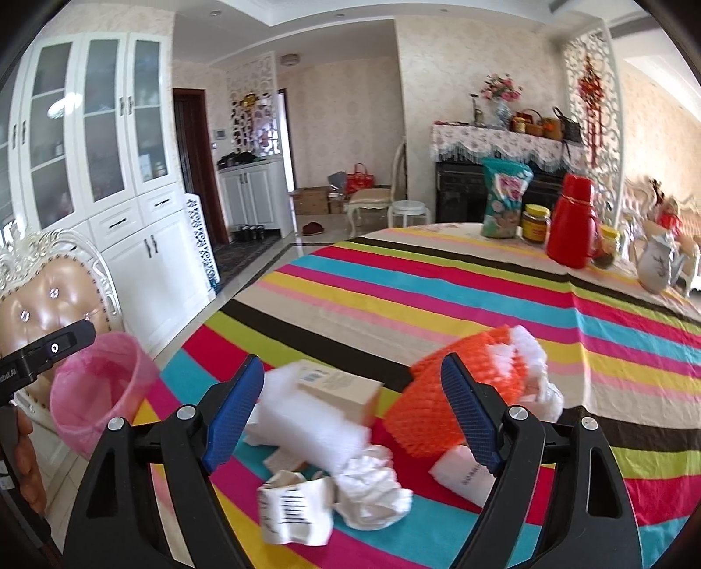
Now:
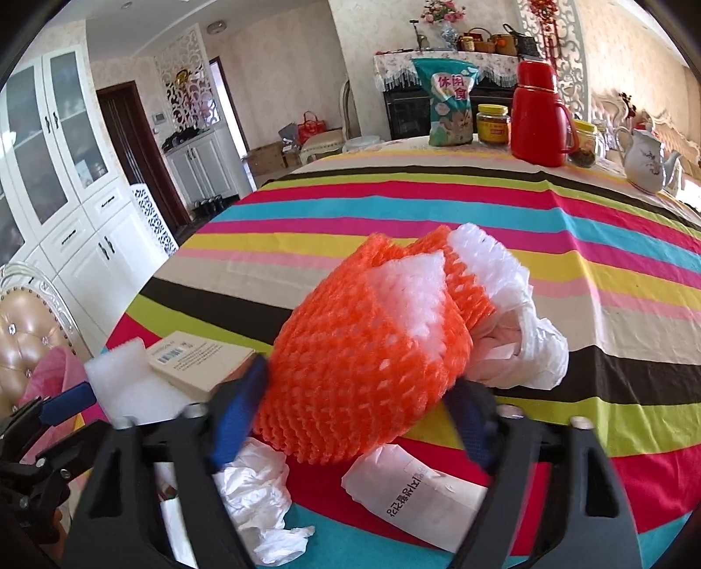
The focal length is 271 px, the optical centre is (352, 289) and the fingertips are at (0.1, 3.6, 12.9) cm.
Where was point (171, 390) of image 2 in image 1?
[319, 401]
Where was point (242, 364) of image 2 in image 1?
[375, 391]
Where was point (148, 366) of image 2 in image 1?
[298, 383]
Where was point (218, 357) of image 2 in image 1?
[359, 385]
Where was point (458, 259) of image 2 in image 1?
[513, 346]
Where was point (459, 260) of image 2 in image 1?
[514, 346]
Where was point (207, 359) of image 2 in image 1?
[350, 384]
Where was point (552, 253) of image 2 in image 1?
[563, 343]
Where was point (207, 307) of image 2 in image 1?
[308, 343]
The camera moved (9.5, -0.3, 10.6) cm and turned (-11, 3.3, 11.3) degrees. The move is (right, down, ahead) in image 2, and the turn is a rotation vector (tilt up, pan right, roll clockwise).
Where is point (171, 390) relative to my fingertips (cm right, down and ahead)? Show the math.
Match in image 1: (319, 401)
Lens distortion: too large to triangulate
Estimated depth ≈ 13.6 cm
Right of the camera ≈ -11.6 cm
Down from the camera ≈ 6.5 cm
From the fingertips = (right, down, depth) - fingertips = (-11.6, 6.5, 13.6) - (0.1, 3.6, 12.9) = (-11.7, 2.9, 0.7) cm
If I closed now, would that point be between the fingertips? no
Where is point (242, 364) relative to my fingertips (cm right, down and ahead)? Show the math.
Match in image 1: (375, 391)
Lens distortion: too large to triangulate
Estimated depth ≈ 15.6 cm
Right of the camera ≈ -7.0 cm
Down from the camera ≈ 4.7 cm
From the fingertips = (right, down, depth) - fingertips = (-7.0, 4.7, 15.6) - (0.1, 3.6, 12.9) = (-7.1, 1.1, 2.7) cm
If I closed now, would that point be between the fingertips? no
